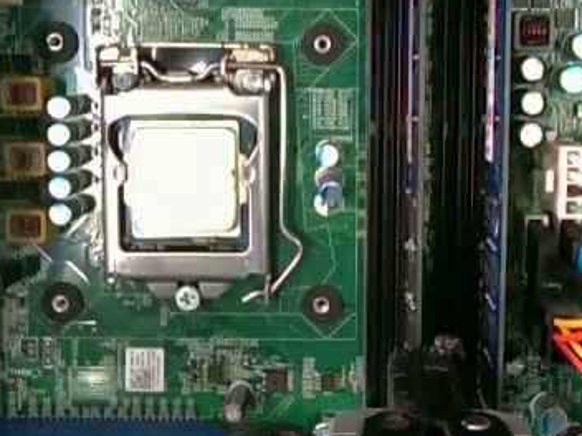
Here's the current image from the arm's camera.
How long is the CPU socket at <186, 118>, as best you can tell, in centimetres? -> 6.7 centimetres
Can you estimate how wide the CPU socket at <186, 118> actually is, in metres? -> 0.045 metres
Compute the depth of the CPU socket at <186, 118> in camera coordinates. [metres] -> 0.181 metres
